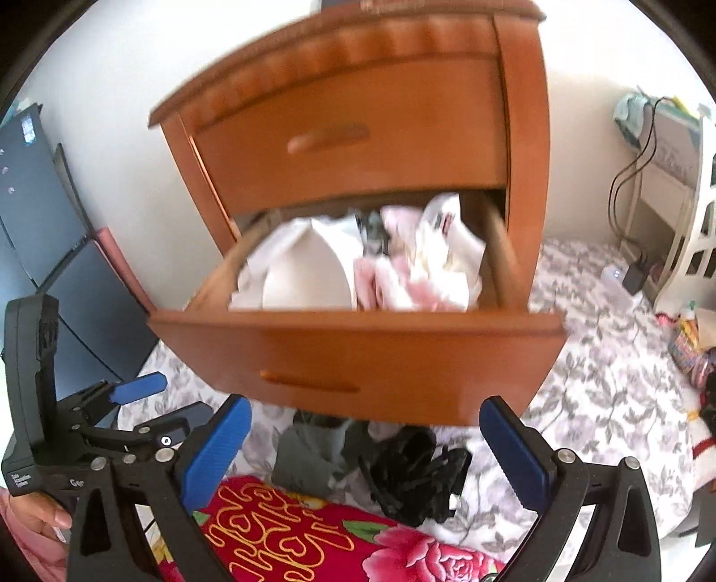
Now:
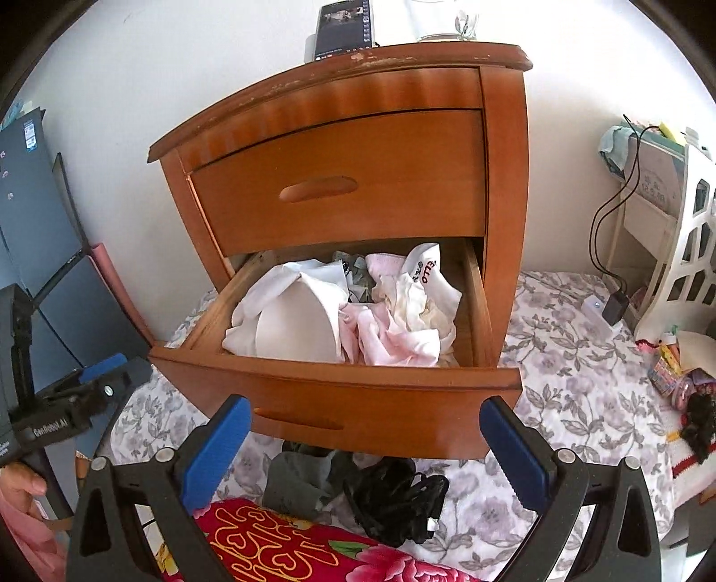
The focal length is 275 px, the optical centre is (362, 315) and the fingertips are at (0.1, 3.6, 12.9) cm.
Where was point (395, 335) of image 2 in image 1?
[418, 284]
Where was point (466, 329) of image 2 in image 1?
[490, 285]
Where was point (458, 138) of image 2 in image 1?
[474, 85]
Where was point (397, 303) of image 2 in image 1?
[417, 253]
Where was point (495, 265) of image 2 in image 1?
[519, 215]
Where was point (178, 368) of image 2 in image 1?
[182, 332]
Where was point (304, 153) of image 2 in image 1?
[312, 103]
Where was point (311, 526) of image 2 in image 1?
[324, 505]
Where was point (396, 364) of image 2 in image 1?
[421, 311]
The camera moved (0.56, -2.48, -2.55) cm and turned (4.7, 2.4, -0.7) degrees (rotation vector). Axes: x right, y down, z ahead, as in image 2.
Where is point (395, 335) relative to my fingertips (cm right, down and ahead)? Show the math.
In image 1: (418, 284)
Lens distortion: small
With the camera's turn undone = (418, 284) rotated by (-4.7, -2.4, 0.7) degrees = (406, 307)
Disparity in y = 307 - 335 = -28 px
Pixels from centre = 307 - 315 = -8 px
Depth = (focal length · move down - pixels from centre · move ahead) / disparity = (275 · (-2.48) - (-8) · (-2.55)) / (-28) = (-682 - 20.4) / (-28) = -702.4 / (-28) = 25.1 cm
Right of the camera = (x - centre x) · depth / focal length = (395 - 362) · 25.1 / 275 = 3.0 cm
Down from the camera = (y - centre y) · depth / focal length = (335 - 315) · 25.1 / 275 = 1.8 cm
Offset = (right, down, depth) - fingertips = (3.0, 1.8, 25.1) - (0.1, 3.6, 12.9) = (2.9, -1.8, 12.2) cm
Would the fingertips close on that exact spot? no
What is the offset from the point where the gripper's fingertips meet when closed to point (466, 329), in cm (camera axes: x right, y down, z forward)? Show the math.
In image 1: (490, 285)
Lens distortion: too large to triangulate
Estimated depth ≈ 32.6 cm
Right of the camera ≈ 13.0 cm
Down from the camera ≈ 1.7 cm
Offset = (right, down, depth) - fingertips = (13.0, 1.7, 32.6) - (0.1, 3.6, 12.9) = (12.9, -1.9, 19.7) cm
Would the fingertips close on that exact spot? no
